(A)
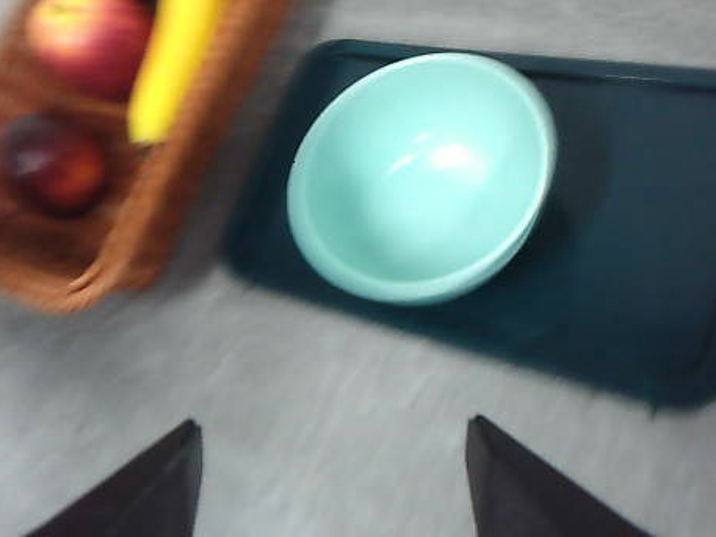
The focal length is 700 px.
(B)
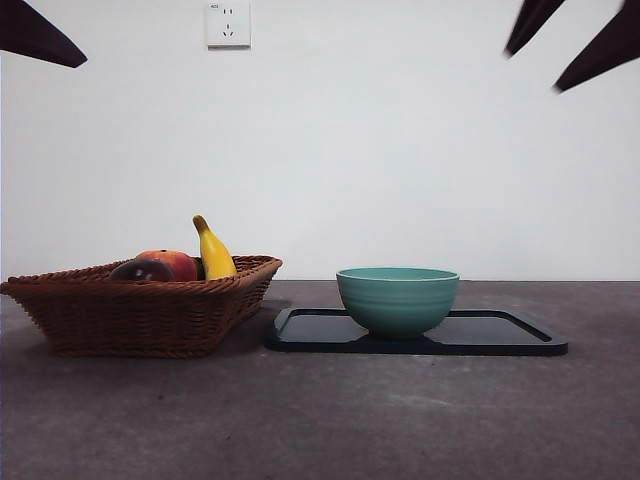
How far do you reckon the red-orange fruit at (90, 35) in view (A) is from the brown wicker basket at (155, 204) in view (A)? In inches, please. About 5.3 inches
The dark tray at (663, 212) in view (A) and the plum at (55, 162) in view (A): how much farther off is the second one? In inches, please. About 3.0 inches
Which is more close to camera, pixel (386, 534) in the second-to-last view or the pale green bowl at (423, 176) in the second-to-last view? Pixel (386, 534) in the second-to-last view
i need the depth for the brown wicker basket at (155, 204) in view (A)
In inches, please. About 14.6 inches
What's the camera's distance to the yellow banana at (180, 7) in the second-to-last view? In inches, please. About 16.5 inches
